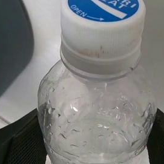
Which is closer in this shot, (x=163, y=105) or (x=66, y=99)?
(x=66, y=99)

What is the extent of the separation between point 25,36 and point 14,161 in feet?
0.34

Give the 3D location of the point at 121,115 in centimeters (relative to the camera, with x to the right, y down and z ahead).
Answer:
(1.7, 1.4, 10.2)

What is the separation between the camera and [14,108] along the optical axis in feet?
1.05

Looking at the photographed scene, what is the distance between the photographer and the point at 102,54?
0.276ft

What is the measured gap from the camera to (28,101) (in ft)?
0.94

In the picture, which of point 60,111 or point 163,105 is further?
point 163,105

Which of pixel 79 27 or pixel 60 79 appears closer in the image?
pixel 79 27

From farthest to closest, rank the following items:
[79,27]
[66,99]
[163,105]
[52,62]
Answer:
[52,62] → [163,105] → [66,99] → [79,27]

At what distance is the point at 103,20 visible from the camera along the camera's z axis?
0.08 metres

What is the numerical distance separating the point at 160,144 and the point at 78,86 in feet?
0.14

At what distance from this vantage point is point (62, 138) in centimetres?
10.6

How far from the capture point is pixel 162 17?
4.94 inches

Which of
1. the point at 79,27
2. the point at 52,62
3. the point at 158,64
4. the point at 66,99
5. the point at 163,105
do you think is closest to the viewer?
the point at 79,27

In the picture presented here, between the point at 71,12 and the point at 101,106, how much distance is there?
0.04 meters

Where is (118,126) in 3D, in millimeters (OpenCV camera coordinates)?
(16, 19, 102)

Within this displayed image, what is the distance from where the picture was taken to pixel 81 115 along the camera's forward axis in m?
0.10

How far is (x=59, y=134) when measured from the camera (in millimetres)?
106

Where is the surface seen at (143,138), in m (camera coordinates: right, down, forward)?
(0.029, 0.027, 0.112)

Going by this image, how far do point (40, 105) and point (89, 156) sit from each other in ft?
0.11

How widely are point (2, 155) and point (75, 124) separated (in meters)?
0.03

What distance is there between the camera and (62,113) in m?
0.10

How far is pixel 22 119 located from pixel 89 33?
0.191 ft
